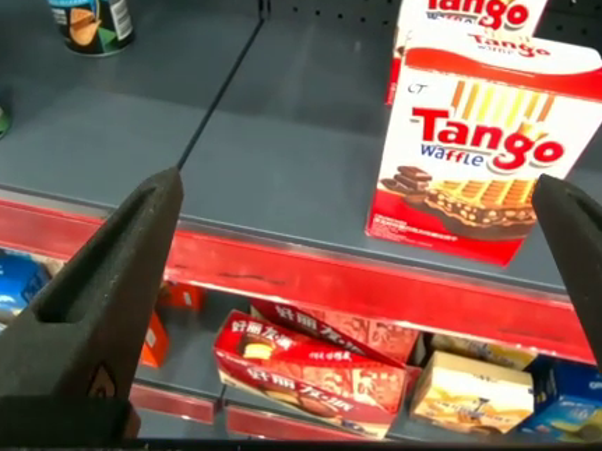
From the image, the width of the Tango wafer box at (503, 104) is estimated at 0.098 m.
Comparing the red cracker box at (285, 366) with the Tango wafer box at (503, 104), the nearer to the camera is the Tango wafer box.
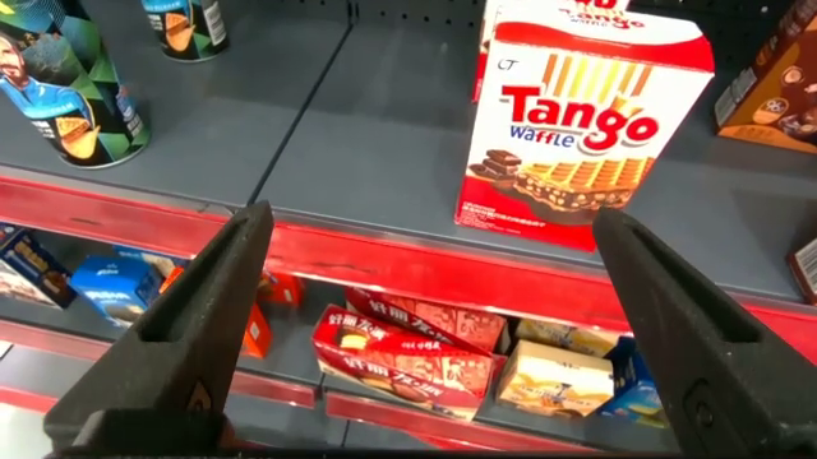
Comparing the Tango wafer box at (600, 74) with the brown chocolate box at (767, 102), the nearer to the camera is the Tango wafer box.
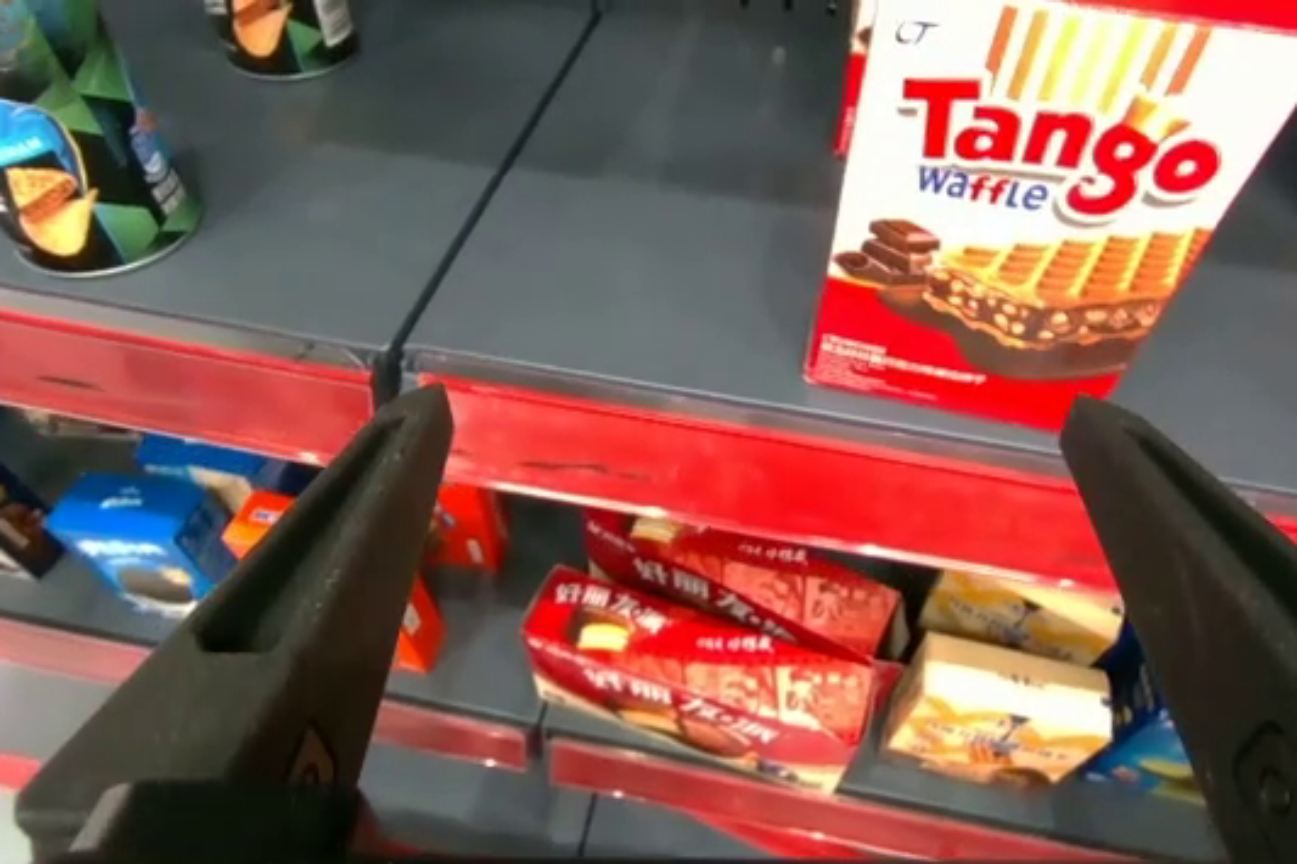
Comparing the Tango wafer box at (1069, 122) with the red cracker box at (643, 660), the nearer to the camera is the Tango wafer box.
